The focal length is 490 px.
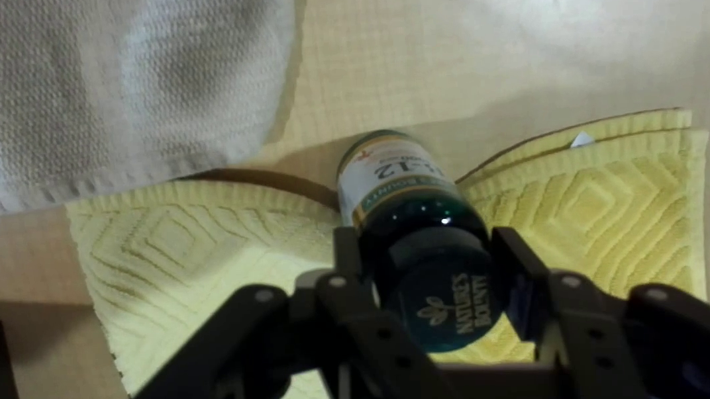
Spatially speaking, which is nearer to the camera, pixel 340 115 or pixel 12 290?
pixel 340 115

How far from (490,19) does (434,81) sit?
0.04 metres

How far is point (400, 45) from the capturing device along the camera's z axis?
0.740ft

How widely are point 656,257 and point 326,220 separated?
0.18 metres

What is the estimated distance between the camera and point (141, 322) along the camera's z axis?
26.0 centimetres

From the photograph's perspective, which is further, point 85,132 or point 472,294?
point 85,132

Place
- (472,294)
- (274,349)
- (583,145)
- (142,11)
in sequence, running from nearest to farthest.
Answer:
1. (274,349)
2. (472,294)
3. (142,11)
4. (583,145)

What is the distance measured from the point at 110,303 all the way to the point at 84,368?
0.06 meters

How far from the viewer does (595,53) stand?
9.23 inches

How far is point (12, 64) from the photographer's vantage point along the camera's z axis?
202 millimetres

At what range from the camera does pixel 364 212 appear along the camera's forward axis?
0.18 meters

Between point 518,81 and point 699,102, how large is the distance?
9.2 centimetres

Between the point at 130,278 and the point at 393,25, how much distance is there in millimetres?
183

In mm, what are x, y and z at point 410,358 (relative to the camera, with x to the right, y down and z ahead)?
(10, 30, 89)

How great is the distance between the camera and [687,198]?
260 mm

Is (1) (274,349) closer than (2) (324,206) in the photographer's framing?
Yes

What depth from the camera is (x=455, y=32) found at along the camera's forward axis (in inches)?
8.88

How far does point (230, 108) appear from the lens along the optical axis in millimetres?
220

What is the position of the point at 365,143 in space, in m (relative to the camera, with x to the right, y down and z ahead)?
(0.005, -0.026, 0.225)

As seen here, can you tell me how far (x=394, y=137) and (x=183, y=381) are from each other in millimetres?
157

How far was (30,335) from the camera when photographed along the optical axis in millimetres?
269

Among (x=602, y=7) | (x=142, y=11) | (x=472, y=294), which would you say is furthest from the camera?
(x=602, y=7)

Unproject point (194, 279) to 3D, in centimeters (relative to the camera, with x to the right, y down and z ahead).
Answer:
(-8.5, 4.3, 25.4)
